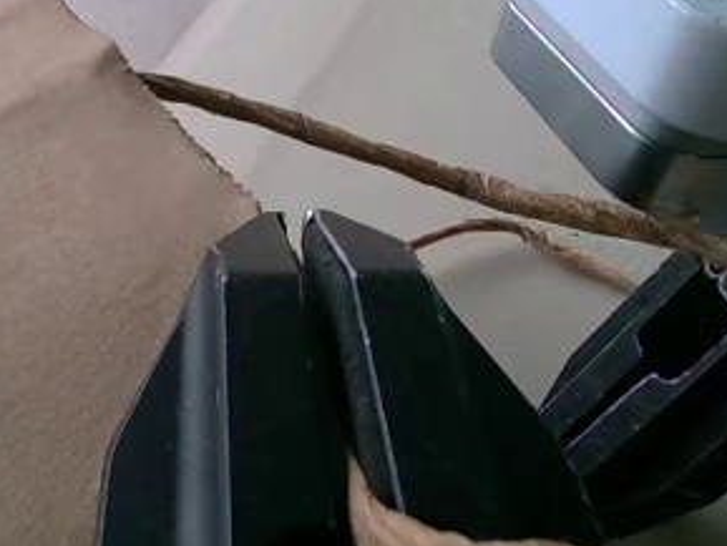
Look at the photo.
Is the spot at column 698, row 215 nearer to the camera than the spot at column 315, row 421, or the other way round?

The spot at column 315, row 421

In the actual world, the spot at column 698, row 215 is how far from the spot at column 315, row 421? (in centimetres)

6.7 centimeters

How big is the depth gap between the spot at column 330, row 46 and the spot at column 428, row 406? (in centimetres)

25.1 centimeters

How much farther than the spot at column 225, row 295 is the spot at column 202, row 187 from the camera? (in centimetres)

5.0 centimeters

